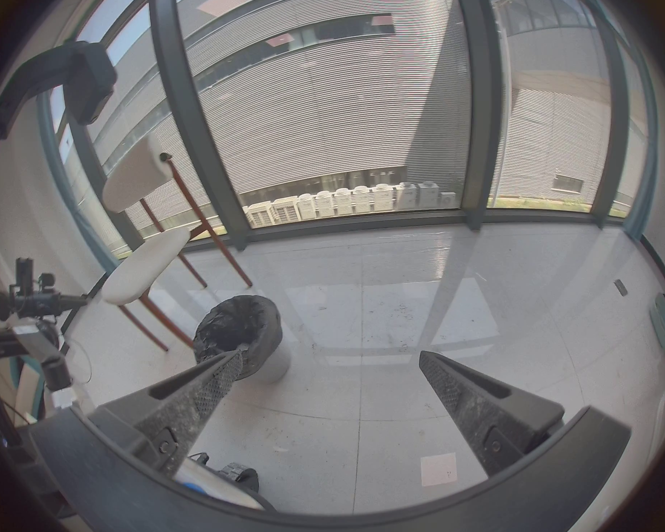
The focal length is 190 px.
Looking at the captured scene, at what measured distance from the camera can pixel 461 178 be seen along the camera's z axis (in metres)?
0.77

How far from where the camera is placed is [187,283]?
973 millimetres

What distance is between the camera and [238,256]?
3.423 feet

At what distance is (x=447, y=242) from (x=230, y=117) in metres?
1.19

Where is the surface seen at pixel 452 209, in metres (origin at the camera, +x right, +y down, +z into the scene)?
(0.652, -0.307, 0.880)

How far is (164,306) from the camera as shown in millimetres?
870

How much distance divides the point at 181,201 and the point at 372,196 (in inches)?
48.42

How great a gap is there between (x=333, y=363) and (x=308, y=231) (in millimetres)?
696

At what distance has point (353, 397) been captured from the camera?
1.497ft

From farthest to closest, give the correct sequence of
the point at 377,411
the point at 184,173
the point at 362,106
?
1. the point at 184,173
2. the point at 362,106
3. the point at 377,411

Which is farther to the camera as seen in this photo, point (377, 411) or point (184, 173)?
point (184, 173)

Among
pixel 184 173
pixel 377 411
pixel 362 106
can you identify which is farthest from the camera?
pixel 184 173

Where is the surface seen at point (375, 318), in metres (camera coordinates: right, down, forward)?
(0.147, 0.179, 0.616)

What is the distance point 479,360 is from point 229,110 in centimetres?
137.7

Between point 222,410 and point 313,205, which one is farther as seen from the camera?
point 313,205

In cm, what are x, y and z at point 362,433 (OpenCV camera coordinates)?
(7.9, 43.5, 37.9)

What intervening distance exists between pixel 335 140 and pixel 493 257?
870 millimetres

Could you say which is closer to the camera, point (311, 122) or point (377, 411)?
point (377, 411)

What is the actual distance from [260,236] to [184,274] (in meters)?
0.61

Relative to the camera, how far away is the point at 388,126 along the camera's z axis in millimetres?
666

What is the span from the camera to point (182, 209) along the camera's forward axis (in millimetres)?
1043

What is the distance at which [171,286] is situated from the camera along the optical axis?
100.0 cm

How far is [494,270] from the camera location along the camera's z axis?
611 mm
